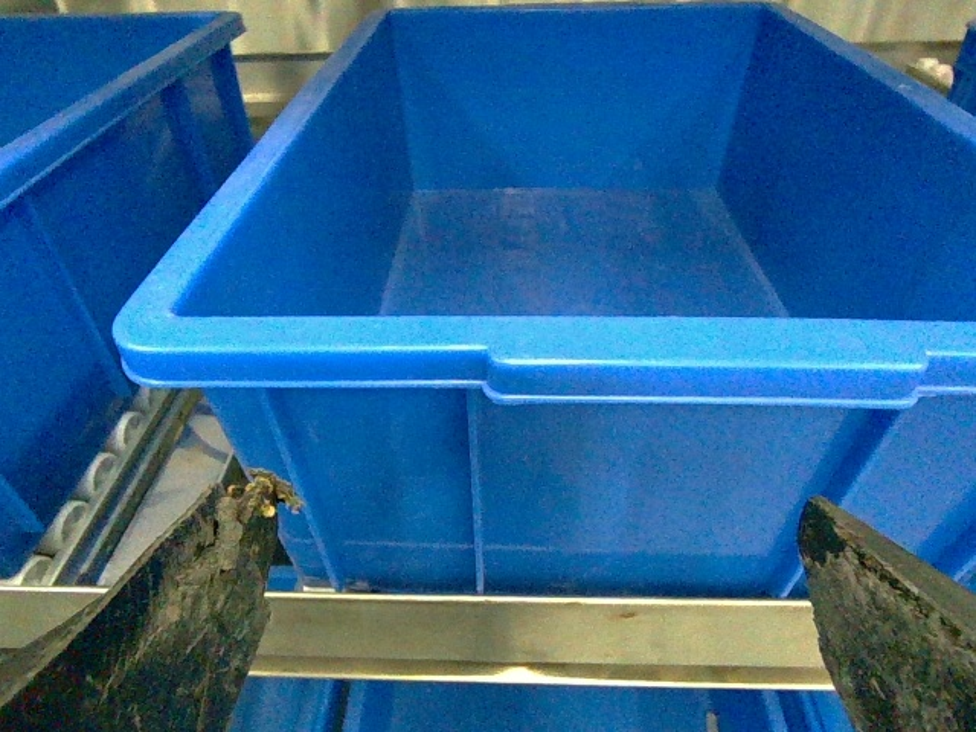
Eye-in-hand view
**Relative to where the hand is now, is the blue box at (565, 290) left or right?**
right

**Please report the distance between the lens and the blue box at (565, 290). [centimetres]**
49.9cm

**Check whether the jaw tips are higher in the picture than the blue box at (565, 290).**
no

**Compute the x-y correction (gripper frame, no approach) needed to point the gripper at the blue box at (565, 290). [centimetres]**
5.4cm right / 12.2cm down

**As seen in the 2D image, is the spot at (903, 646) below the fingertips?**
yes

